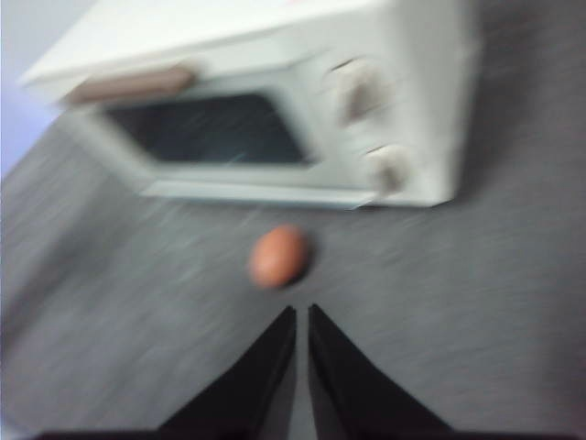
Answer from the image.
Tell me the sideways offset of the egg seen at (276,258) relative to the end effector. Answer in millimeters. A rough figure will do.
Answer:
Left 21mm
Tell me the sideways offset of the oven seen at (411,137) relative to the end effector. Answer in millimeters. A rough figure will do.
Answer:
Right 76mm
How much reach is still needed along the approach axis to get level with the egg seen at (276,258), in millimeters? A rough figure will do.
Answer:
About 217mm
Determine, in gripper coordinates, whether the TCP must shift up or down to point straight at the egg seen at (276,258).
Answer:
Down
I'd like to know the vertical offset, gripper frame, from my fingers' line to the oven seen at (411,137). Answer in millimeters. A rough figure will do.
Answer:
Up 22mm
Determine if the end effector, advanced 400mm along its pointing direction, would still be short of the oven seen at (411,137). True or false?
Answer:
False
